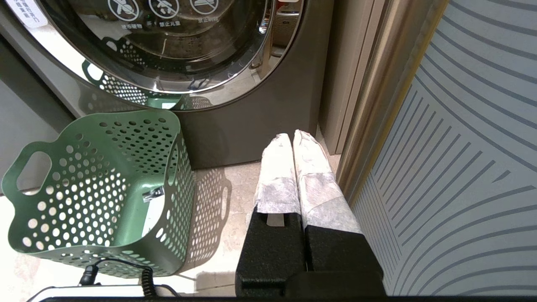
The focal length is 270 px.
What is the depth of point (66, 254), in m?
0.506
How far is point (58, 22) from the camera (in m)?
0.498
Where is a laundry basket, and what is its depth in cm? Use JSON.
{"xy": [116, 153], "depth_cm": 80.2}
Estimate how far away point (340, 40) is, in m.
0.652
